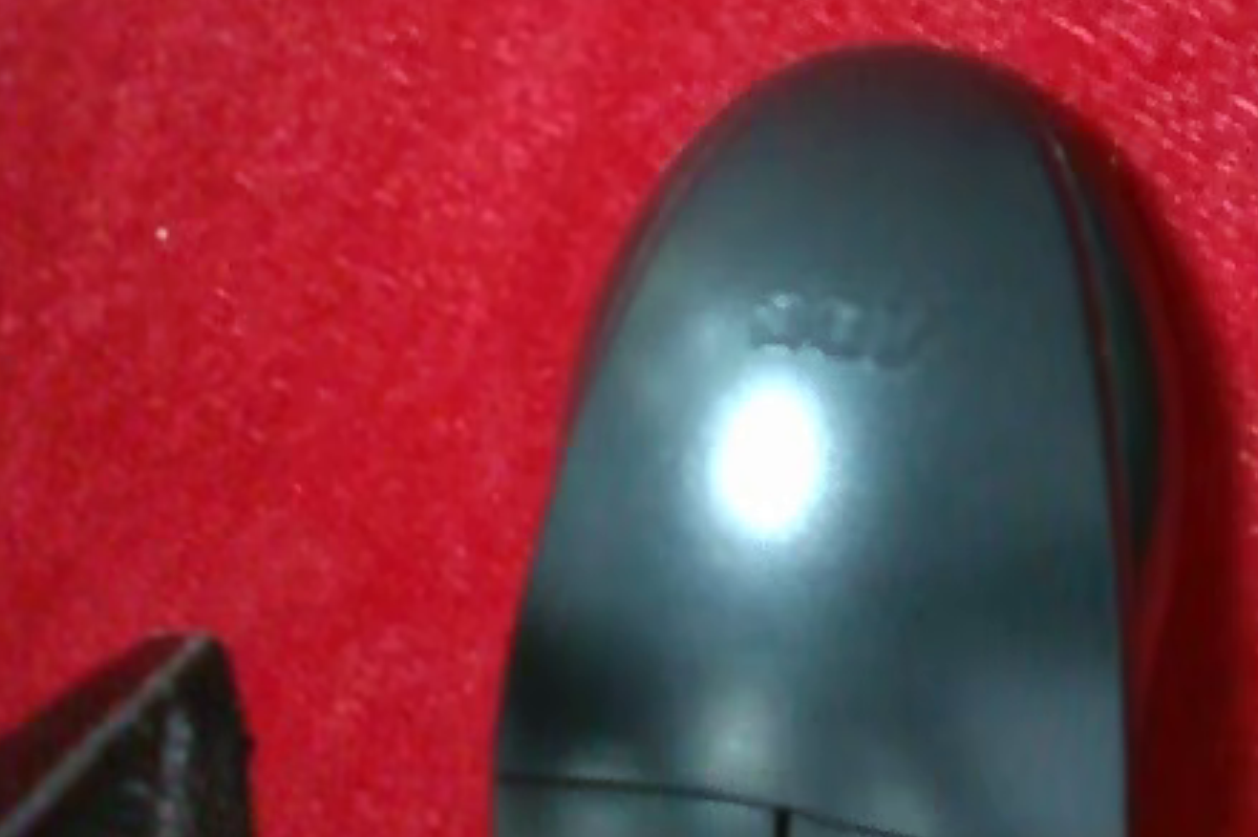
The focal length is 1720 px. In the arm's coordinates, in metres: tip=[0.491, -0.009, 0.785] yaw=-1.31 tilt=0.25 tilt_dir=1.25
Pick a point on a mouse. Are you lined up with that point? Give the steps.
Mouse: pixel (843, 540)
Going straight down, the gripper lands at: (939, 659)
Gap right in the image ≈ -0.008 m
Gap up in the image ≈ 0.008 m
Image right, in the arm's axes = (cos(yaw), sin(yaw)) = (cos(-1.31), sin(-1.31)) = (0.258, -0.966)
Image up, in the arm's axes = (-sin(yaw), cos(yaw)) = (0.966, 0.258)
Move = gap right × image right + gap up × image up = -0.008 × (0.258, -0.966) + 0.008 × (0.966, 0.258) = (0.006, 0.010) m
Target = tip + move = (0.491, -0.009) + (0.006, 0.010) = (0.497, 0.001) m
Length of the move = √(0.006² + 0.010²) = 0.012 m
Lined up (within 0.02 m)? 0.012 < 0.02, so yes
